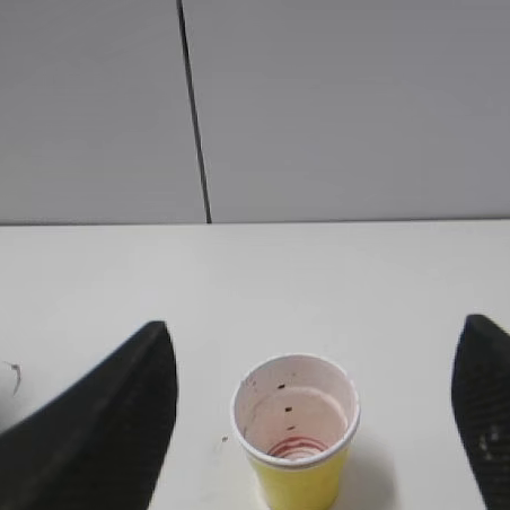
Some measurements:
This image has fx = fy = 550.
From the fingertips, the distance to the cup seen at (295,446) comes to twenty-six centimetres.
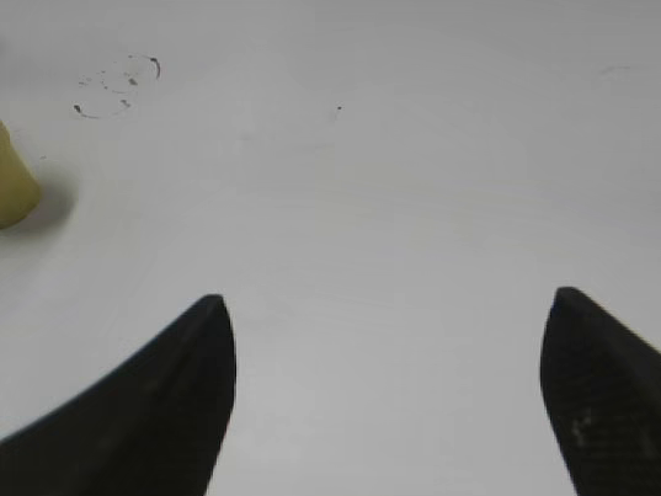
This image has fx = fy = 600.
From the fingertips, the distance to the cup seen at (15,184) comes to thirty-eight centimetres.
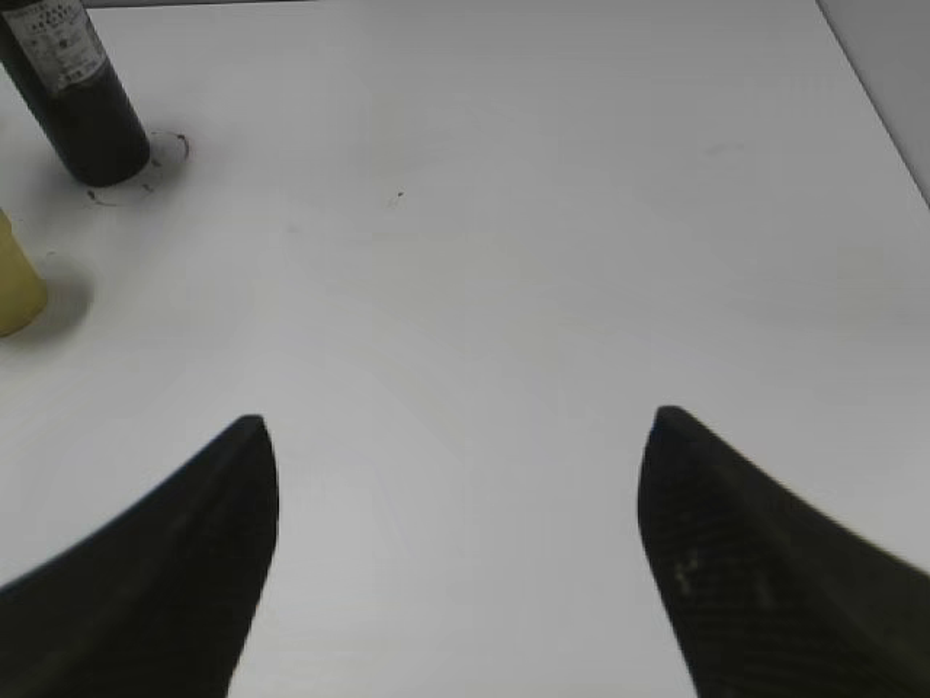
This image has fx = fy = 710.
From the fingertips, the distance to the bottle comes to forty-one centimetres.
